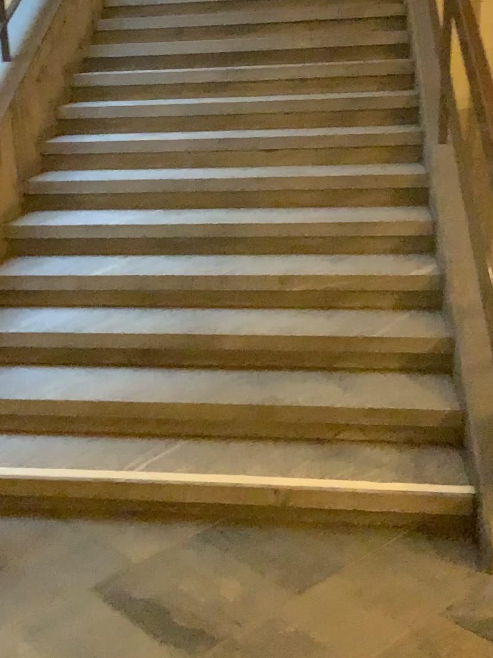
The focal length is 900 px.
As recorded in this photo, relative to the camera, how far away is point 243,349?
350 cm

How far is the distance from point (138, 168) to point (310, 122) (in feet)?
2.97

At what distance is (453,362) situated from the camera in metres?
3.41

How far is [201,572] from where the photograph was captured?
270cm

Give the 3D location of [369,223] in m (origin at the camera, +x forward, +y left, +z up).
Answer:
(3.99, -0.54, 0.47)

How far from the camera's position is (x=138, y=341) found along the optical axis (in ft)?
11.7

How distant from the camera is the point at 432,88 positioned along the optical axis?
4.11 metres

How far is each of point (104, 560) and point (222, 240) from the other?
168 cm

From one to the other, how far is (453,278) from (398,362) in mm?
488

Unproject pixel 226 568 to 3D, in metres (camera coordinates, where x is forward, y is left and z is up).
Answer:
(2.72, 0.06, -0.72)

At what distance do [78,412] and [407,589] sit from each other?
1.33 m

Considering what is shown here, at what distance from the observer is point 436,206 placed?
388 centimetres

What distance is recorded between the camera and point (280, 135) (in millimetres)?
4475

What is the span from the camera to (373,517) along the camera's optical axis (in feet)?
9.65

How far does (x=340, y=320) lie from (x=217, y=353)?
503 millimetres

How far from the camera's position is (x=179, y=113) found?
4.68 meters

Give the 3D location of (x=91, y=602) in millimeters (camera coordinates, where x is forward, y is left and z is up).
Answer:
(2555, 440, -775)
